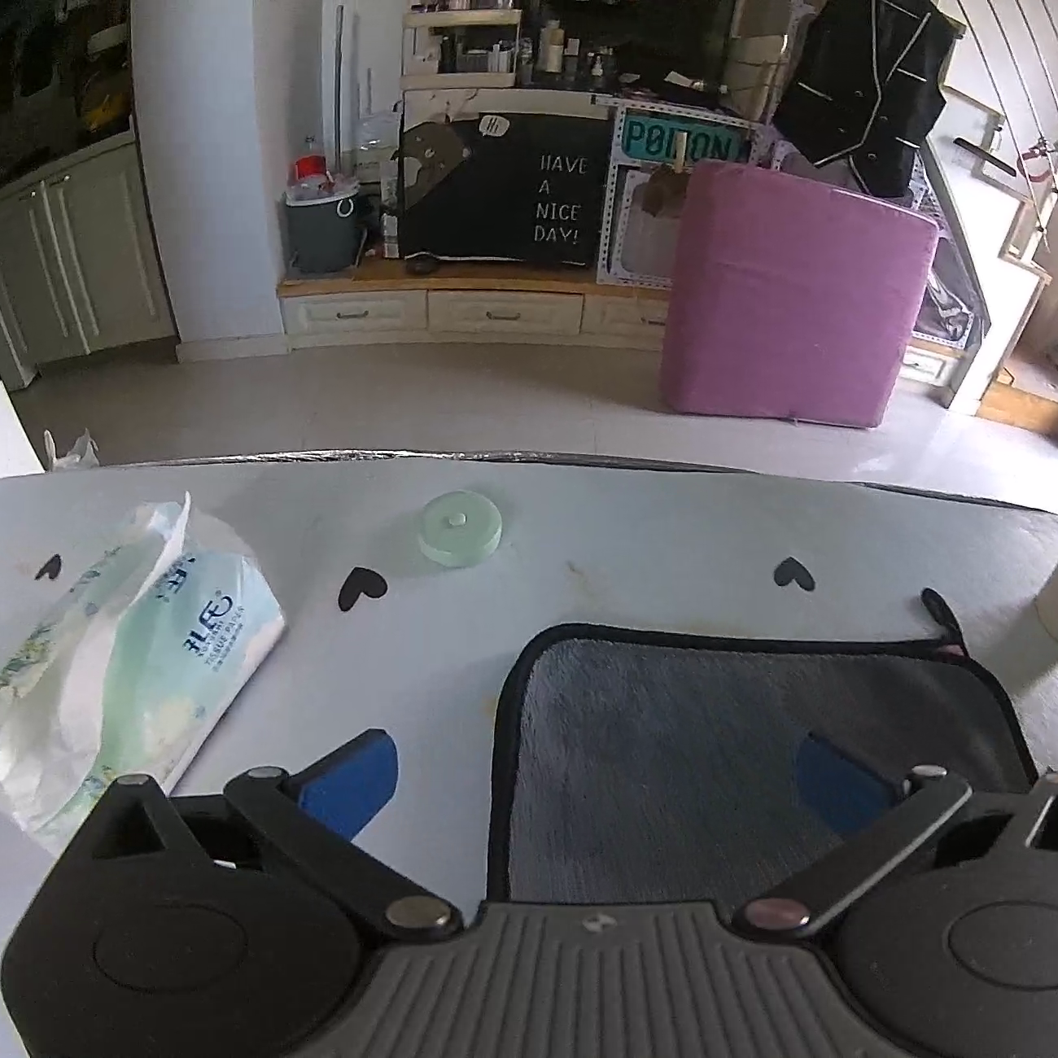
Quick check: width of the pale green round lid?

4.8 cm

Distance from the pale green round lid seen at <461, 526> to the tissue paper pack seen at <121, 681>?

20.7 cm

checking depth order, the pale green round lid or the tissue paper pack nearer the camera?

the tissue paper pack

